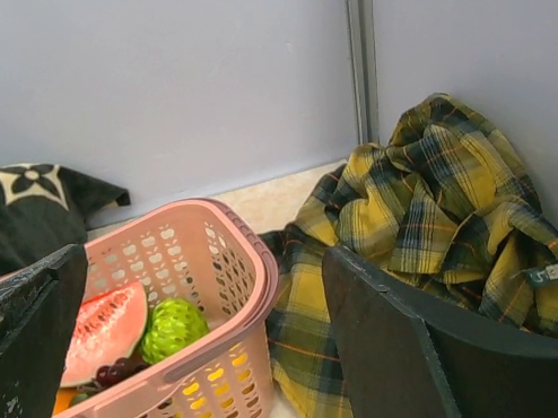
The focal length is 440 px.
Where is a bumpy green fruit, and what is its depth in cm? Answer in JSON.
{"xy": [176, 322], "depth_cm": 46.0}
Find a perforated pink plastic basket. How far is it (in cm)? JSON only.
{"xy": [191, 403], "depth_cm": 35.2}
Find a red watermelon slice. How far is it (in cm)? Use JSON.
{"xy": [111, 321], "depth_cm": 46.0}
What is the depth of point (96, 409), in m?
0.298
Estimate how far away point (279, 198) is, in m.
0.738
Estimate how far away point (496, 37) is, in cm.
41.0
